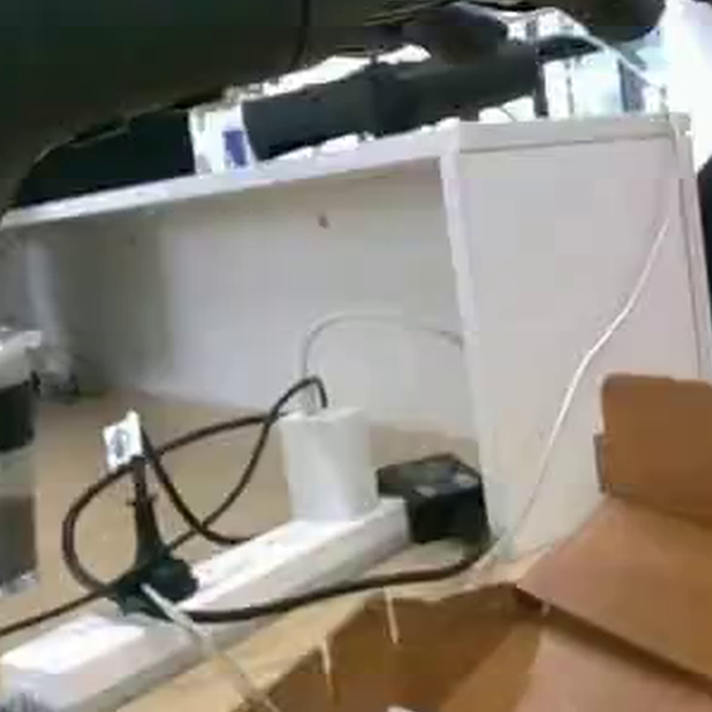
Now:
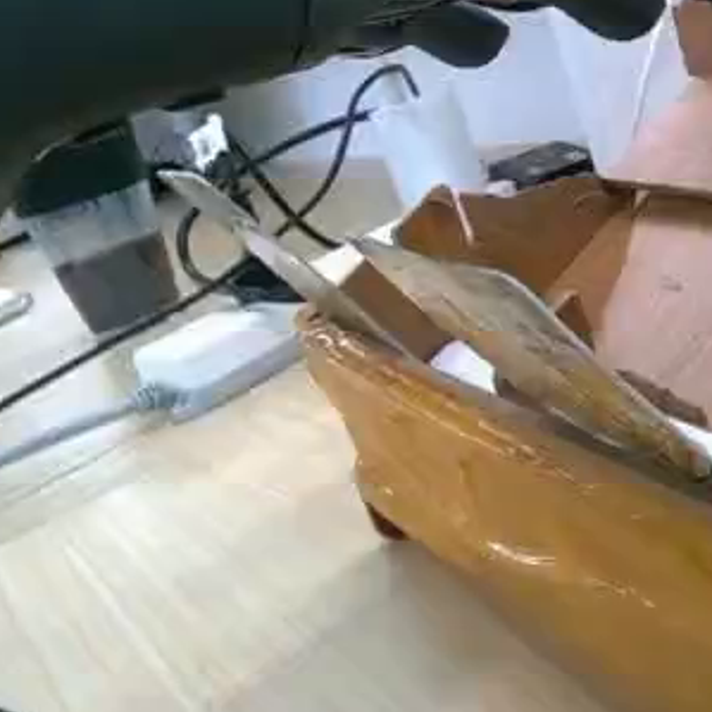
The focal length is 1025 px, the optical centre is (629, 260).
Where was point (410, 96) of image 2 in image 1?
[322, 409]
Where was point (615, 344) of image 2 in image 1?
out of view
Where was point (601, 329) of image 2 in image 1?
out of view
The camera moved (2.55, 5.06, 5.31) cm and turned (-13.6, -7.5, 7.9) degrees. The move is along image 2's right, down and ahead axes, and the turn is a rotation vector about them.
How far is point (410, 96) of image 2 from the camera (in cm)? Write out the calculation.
Same point in image 1: (322, 409)
Lens distortion: small
Without the rotation = (322, 409) rotated by (13.6, 7.5, -7.9) degrees = (472, 194)
Parallax in y = 194 - 96 = 98 px
Pixels from centre = 194 - 260 = -66 px
Depth = (focal length * move down - pixels from centre * move ahead) / parallax = (1025 * 5.06 - (-66) * 5.31) / 98 = (5186.5 - (-350.46)) / 98 = 5536.96 / 98 = 56.5 cm
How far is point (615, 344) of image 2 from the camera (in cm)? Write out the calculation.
Same point in image 1: out of view, so can't triangulate
Depth ≈ 25.0 cm
